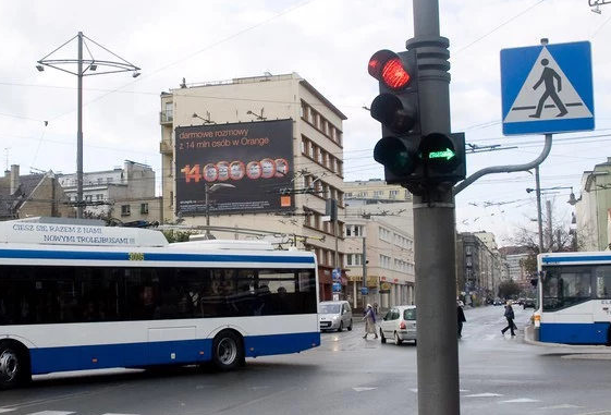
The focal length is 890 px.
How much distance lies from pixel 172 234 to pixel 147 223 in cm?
2868

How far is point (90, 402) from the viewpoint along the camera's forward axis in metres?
14.7

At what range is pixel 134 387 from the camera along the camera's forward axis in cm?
1714

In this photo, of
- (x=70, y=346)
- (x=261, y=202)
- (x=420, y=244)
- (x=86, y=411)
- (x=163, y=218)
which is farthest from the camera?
(x=163, y=218)

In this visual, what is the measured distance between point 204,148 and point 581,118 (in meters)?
57.9

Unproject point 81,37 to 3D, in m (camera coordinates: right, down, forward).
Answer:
(-7.21, -5.46, 28.43)

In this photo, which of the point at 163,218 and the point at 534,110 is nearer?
the point at 534,110

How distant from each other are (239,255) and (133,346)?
3.56 metres

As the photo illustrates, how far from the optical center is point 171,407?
13916 mm

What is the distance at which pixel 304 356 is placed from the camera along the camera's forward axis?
2568cm

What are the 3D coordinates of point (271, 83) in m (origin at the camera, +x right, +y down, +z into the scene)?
(-2.61, -9.54, 68.44)

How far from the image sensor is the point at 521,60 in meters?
6.82

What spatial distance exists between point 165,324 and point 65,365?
249 centimetres

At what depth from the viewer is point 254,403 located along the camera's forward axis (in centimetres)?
1442

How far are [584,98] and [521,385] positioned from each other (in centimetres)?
1145

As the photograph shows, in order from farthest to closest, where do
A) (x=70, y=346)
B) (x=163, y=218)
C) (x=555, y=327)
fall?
(x=163, y=218) → (x=555, y=327) → (x=70, y=346)

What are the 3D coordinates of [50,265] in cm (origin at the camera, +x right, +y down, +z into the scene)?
(-505, 114, 1750)

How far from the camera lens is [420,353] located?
20.5 ft

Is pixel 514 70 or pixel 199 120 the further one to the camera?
pixel 199 120

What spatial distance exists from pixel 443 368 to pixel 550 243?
193 feet

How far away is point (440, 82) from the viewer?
636 cm

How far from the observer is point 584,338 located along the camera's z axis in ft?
85.6

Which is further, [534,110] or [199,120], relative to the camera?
[199,120]
